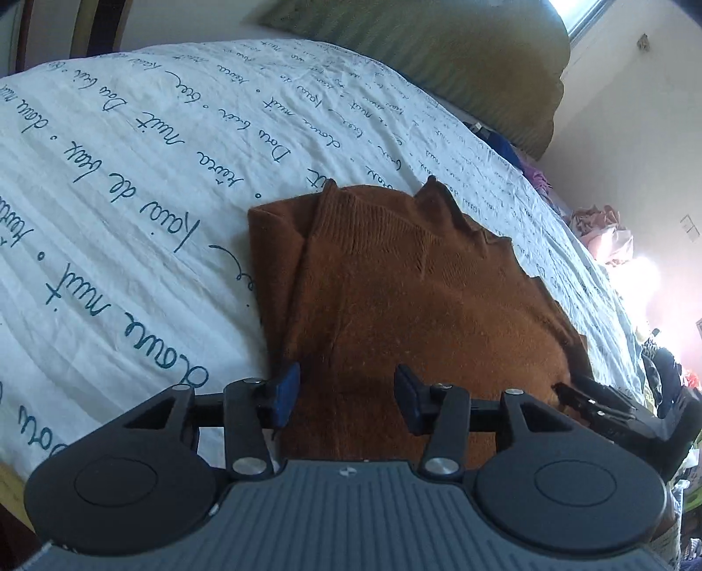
Estimate, in the real 3D scene, the distance from the brown knit garment near column 420, row 307 to the spot at column 131, row 459.
(A) 0.196 meters
(B) 0.033 meters
(C) 0.108 meters
(D) 0.059 meters
Answer: (A)
If you measured straight from the white bedspread near column 131, row 175 to the spot at column 530, row 117 with a ruler, what would you get?
(A) 1.227 meters
(B) 0.703 meters
(C) 2.143 meters
(D) 0.402 meters
Answer: (C)
How far is the spot at column 506, row 287 from where the picture was taken?
(A) 0.634 meters
(B) 0.349 meters
(C) 2.095 meters
(D) 1.152 meters
Answer: (B)
What's the z-distance of the spot at column 190, row 88 from the camera?
(A) 1.283 meters
(B) 0.417 meters
(C) 0.237 meters
(D) 0.731 meters
Answer: (C)
How far is the spot at column 510, row 548 from where the picture was taken?
(A) 0.052 meters
(B) 0.037 meters
(C) 0.073 meters
(D) 0.103 meters
Answer: (B)
how much behind the spot at column 357, row 206 is the spot at column 530, row 117
(A) 1.310 meters
(B) 0.622 meters
Answer: (A)
